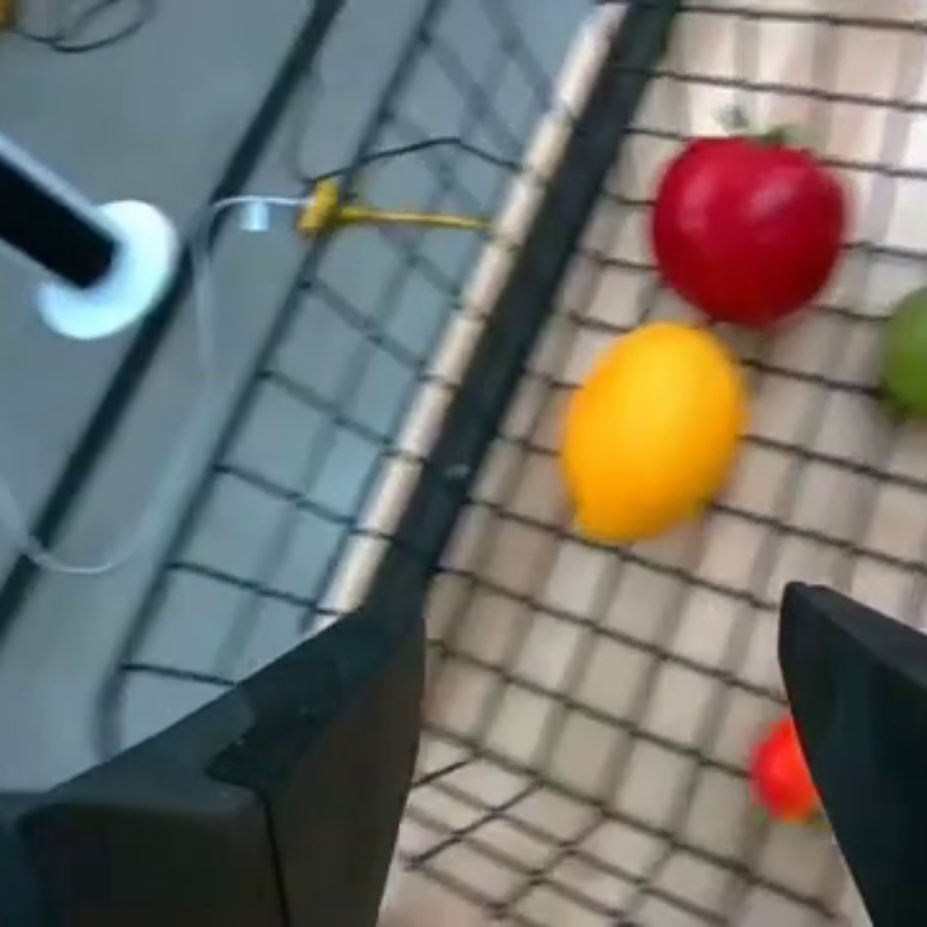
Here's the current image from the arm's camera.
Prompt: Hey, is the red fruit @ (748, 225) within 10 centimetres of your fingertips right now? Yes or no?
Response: No

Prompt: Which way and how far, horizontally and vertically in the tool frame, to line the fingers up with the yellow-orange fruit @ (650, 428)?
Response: Right by 2.7 centimetres, down by 2.2 centimetres

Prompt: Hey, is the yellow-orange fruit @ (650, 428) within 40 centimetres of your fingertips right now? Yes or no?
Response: Yes

